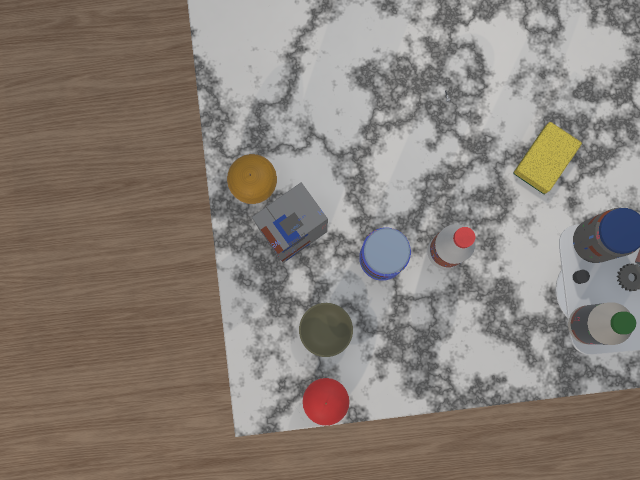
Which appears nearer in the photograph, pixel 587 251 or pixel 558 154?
pixel 587 251

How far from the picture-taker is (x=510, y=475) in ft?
7.208

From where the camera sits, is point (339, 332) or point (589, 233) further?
point (339, 332)

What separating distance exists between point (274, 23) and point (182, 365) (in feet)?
3.003

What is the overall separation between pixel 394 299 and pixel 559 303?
276 mm

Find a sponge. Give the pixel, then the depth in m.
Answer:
(547, 158), 1.588 m

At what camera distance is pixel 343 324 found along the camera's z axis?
62.61 inches

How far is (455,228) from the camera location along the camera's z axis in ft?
4.759

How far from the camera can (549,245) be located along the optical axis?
5.286 ft

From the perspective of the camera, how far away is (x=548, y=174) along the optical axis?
158.5 cm

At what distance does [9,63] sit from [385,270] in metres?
1.283

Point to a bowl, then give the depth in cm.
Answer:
[326,329], 159.4 cm

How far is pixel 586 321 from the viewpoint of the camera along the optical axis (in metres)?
1.320

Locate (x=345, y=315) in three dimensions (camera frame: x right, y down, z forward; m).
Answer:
(0.042, 0.125, 1.578)

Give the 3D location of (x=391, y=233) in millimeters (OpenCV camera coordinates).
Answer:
(111, -10, 1480)

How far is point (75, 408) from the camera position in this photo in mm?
2218

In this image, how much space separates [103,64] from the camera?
230.3cm

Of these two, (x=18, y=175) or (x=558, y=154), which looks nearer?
(x=558, y=154)

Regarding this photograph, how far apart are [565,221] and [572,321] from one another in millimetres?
271
